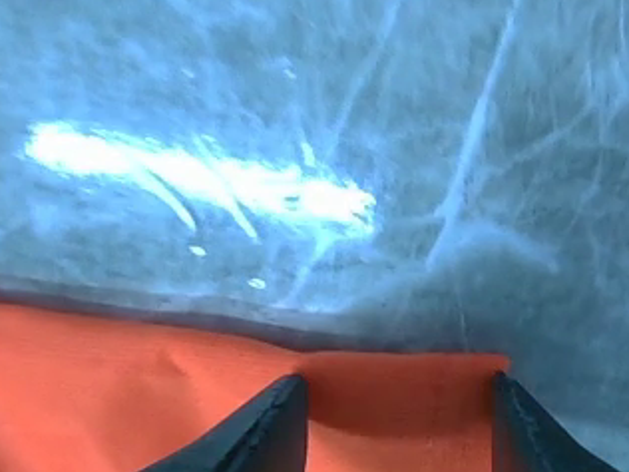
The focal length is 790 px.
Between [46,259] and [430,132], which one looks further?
[46,259]

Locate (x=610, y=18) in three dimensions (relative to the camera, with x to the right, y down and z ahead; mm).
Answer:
(44, -33, 116)

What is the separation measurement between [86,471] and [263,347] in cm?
5.9

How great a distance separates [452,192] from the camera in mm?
136

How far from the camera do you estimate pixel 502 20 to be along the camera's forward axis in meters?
0.12

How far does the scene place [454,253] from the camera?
0.14 meters

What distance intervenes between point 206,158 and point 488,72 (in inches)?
2.18

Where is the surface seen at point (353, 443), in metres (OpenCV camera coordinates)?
(0.008, 0.044, 0.164)

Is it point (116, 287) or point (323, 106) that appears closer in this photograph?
point (323, 106)

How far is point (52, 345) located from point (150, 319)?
0.03m

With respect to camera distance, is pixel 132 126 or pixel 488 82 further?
pixel 132 126

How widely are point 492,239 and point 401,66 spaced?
34 mm

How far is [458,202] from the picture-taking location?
0.14m

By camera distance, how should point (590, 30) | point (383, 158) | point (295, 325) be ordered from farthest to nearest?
point (295, 325) → point (383, 158) → point (590, 30)

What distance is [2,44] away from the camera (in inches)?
6.19

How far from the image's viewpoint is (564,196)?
12.9 cm

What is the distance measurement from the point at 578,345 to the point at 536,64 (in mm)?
51

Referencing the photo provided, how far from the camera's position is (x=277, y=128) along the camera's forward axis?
0.470 ft

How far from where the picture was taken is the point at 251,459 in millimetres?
104

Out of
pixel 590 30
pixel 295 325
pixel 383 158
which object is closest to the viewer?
pixel 590 30

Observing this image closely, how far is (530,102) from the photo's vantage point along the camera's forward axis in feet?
0.41

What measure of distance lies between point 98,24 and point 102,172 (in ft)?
0.09

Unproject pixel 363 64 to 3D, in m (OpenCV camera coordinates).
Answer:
(0.008, -0.028, 0.133)
